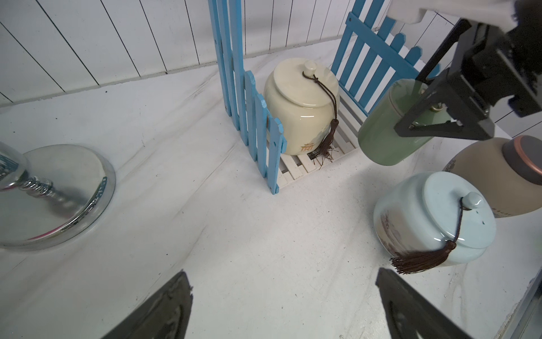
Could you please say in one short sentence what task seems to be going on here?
A robot arm seems to be handling a green canister beside a blue slatted rack, perhaps to put it in or take it out.
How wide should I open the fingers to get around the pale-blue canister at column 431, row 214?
~9.6 cm
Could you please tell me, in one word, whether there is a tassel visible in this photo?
Yes
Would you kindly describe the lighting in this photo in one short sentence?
The scene is lit brightly enough to see the objects clearly.
